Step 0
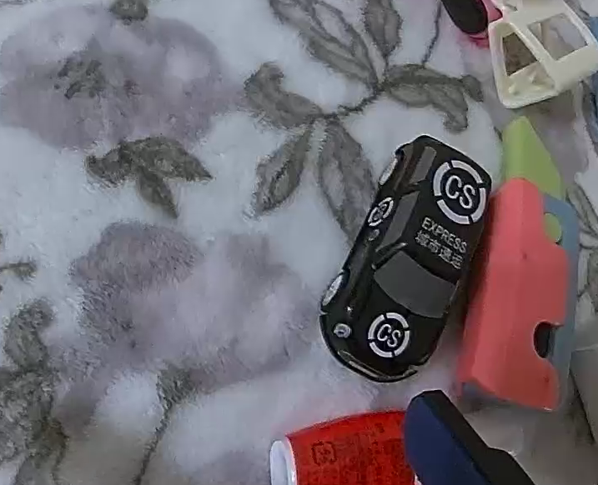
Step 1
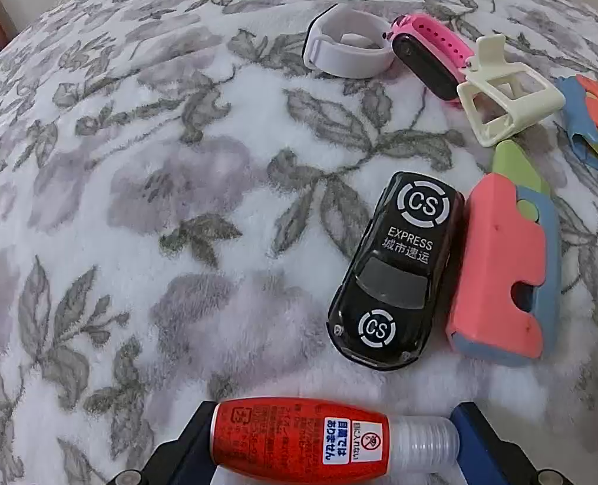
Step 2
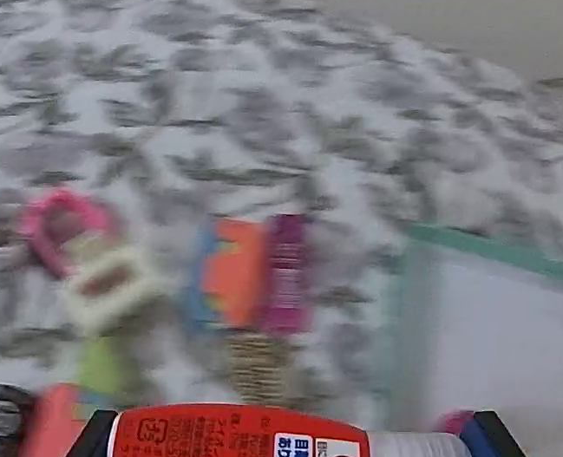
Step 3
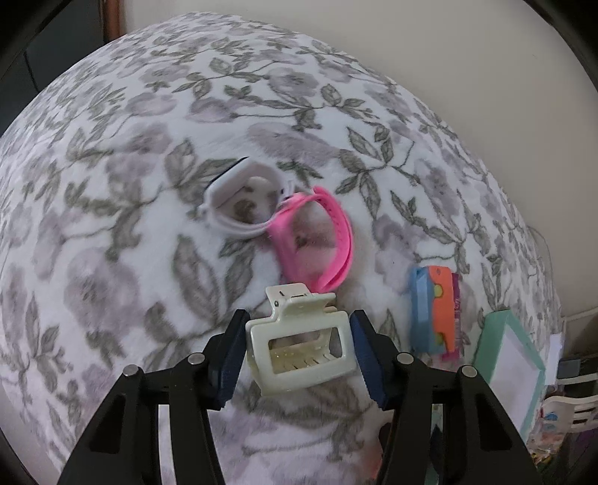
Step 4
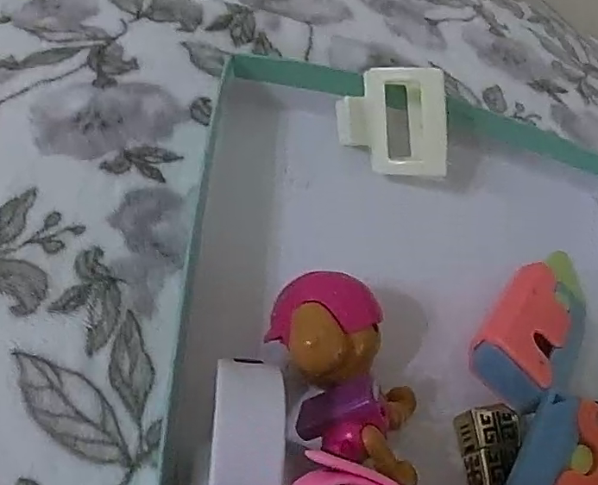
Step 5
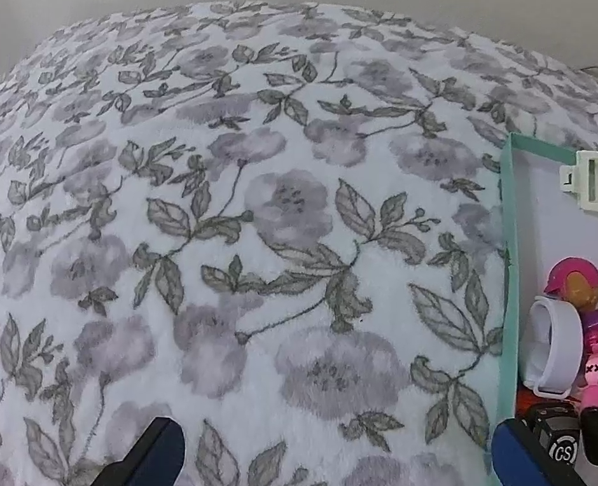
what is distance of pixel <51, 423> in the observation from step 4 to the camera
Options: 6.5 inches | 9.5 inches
6.5 inches
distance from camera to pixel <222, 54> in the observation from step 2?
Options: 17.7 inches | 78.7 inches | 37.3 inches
17.7 inches
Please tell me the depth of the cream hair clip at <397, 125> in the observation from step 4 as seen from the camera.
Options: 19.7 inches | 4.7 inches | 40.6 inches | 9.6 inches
9.6 inches
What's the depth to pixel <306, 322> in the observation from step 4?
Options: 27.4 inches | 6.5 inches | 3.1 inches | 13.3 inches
6.5 inches
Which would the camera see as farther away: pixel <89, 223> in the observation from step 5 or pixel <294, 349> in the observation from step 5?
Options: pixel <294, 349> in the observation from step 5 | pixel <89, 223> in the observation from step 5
pixel <89, 223> in the observation from step 5
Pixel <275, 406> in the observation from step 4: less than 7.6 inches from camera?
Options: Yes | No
Yes
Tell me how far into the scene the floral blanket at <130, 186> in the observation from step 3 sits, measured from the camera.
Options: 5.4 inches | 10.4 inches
5.4 inches
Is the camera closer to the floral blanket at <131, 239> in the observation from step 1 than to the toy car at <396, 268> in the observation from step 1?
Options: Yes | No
No
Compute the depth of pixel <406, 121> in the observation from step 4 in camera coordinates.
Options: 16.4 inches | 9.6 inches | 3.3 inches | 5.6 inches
9.6 inches
